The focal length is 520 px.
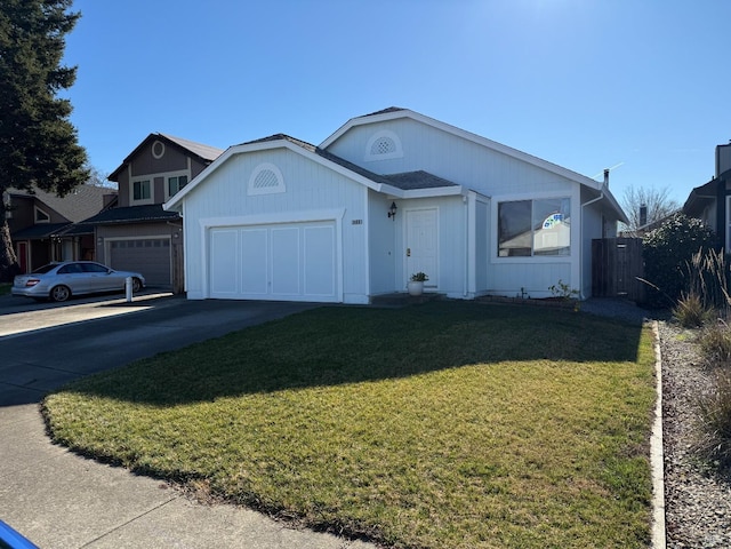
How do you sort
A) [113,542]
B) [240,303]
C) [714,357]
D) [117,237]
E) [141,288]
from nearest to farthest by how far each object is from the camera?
1. [113,542]
2. [714,357]
3. [240,303]
4. [141,288]
5. [117,237]

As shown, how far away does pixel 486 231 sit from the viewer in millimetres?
14016

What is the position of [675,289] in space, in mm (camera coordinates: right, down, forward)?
(7878, 392, 13289)

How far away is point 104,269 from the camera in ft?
64.4

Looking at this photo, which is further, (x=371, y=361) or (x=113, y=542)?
(x=371, y=361)

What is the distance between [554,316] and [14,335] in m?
10.7

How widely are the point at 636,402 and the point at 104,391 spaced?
231 inches

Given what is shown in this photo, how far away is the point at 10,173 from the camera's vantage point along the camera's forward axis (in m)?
24.1

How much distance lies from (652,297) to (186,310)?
467 inches

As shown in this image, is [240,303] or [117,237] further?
[117,237]

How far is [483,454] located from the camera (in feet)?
13.3

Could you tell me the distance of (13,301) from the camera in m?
18.6

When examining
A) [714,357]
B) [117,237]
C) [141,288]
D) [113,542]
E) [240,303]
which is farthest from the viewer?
[117,237]

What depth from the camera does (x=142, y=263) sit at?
23.8m

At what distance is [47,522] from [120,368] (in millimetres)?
4024

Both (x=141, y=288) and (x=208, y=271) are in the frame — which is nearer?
(x=208, y=271)

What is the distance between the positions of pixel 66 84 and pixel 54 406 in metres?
26.7

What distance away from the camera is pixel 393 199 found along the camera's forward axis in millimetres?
13805

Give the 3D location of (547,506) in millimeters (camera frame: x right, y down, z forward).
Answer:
(1172, 1488, 3365)

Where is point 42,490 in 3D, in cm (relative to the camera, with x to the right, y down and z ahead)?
(-239, 159, 388)

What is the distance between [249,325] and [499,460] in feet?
23.2

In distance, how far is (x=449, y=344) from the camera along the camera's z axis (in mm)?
7707

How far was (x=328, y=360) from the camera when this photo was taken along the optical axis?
275 inches
